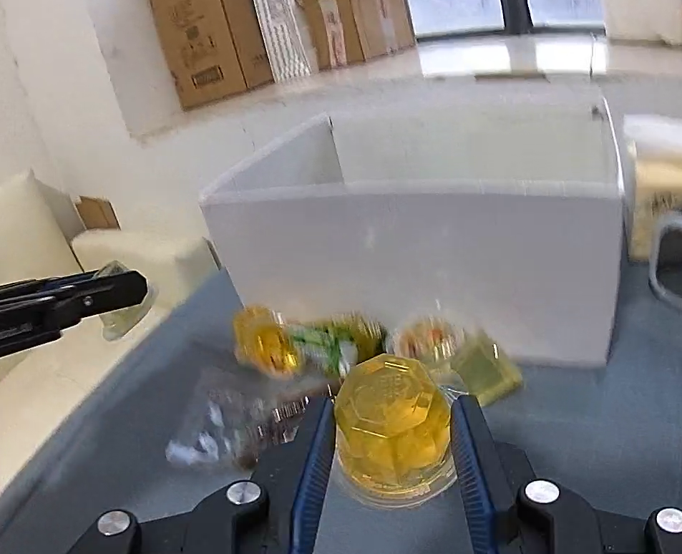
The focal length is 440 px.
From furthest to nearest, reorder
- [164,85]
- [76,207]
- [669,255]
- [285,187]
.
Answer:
[76,207]
[164,85]
[285,187]
[669,255]

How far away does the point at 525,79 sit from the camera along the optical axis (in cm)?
43.7

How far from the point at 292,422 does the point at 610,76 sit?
465mm

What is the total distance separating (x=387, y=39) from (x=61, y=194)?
1.110m

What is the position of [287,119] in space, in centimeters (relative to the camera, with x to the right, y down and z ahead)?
(-8.6, -24.3, 64.7)

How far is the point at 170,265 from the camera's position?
893 millimetres

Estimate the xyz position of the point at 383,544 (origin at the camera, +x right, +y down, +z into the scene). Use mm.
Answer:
(18, 131, 187)

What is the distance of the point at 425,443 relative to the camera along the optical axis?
0.373ft

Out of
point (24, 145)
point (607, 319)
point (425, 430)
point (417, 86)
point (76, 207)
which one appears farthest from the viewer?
point (76, 207)

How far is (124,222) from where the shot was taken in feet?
3.693

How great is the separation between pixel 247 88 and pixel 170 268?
41.5 cm

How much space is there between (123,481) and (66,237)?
49.30 inches

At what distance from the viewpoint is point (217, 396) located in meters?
0.309

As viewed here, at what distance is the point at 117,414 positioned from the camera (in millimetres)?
320

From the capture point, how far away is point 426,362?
249mm

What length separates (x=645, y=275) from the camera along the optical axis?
28.9cm

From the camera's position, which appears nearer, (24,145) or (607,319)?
(607,319)

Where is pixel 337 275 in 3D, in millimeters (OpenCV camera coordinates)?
(-2, -1, 291)

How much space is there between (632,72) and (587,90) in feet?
0.195

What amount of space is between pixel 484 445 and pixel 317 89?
596 millimetres

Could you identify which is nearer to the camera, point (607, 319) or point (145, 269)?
point (607, 319)

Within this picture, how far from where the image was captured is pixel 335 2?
753mm
